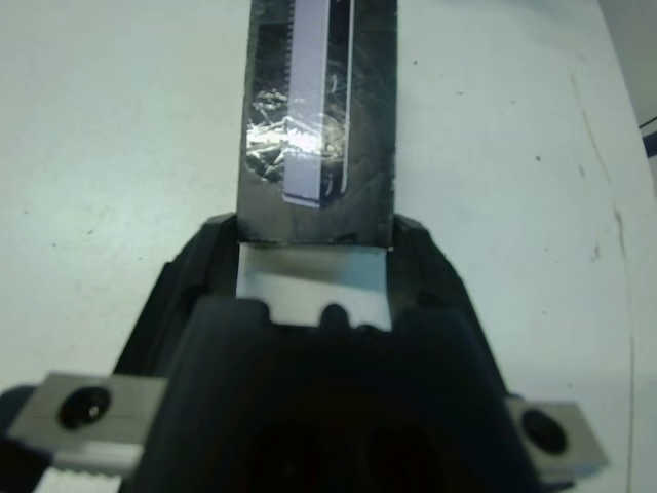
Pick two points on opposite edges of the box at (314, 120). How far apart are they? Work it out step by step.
True size ≈ 5.5 cm
Opposite edges: (243, 118), (395, 123)
Apparent size = √((395 - 243)² + (123 - 118)²) = 152 px
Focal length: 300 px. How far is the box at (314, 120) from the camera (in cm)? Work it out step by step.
Distance = focal length · true size / apparent size = 300 · 5.5 / 152 = 10.9 cm
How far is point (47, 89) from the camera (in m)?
0.146
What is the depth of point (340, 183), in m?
0.106
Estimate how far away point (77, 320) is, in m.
0.125
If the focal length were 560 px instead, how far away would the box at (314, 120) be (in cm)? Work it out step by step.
Distance = focal length · true size / apparent size = 560 · 5.5 / 152 = 20.3 cm
